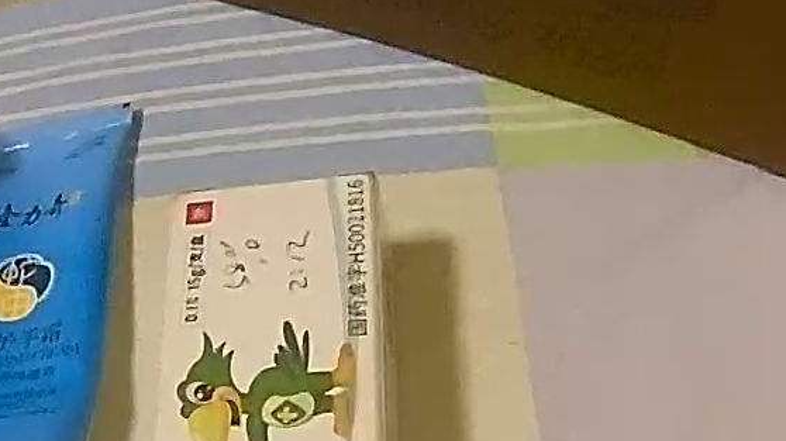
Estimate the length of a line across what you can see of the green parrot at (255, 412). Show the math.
Actual size ~ 2.7 cm
Edges: (191, 436), (354, 377)
Size in pixels = sqrt((354 - 191)**2 + (436 - 377)**2) = 173 px
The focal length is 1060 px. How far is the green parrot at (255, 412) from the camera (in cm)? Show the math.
Depth = focal length * actual size / size in pixels = 1060 * 2.7 / 173 = 16.5 cm
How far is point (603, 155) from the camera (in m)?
0.215
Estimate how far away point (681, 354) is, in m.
0.192
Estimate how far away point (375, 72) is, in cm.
23.7
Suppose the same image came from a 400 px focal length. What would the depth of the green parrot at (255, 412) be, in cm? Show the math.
Depth = focal length * actual size / size in pixels = 400 * 2.7 / 173 = 6.2 cm
